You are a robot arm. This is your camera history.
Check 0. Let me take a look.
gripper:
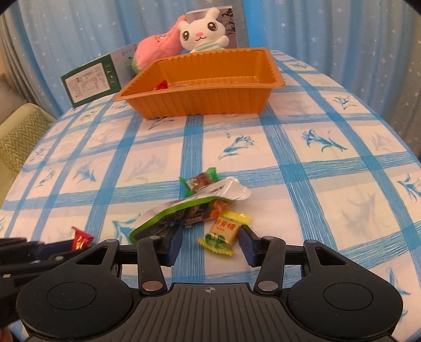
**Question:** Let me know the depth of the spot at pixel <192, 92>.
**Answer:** Approx. 263 mm.

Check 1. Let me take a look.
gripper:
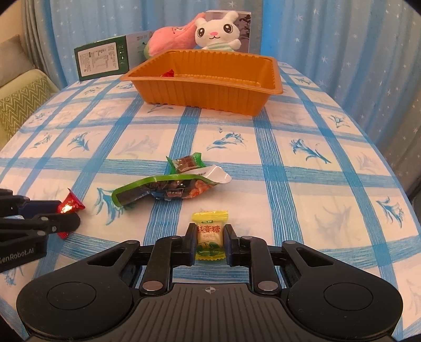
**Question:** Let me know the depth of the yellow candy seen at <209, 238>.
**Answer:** Approx. 135 mm.

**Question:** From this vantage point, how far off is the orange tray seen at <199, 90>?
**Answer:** Approx. 287 mm.

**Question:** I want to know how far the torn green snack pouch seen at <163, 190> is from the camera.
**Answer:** Approx. 178 mm.

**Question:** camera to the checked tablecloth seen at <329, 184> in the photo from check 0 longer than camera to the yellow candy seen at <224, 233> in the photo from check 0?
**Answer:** Yes.

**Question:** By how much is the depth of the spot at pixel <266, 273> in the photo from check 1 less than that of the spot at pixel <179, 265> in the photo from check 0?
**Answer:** 94 mm.

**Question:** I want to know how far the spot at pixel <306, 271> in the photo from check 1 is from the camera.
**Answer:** Approx. 60 mm.

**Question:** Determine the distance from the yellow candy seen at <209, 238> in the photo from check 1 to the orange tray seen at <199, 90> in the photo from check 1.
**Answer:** Approx. 238 mm.

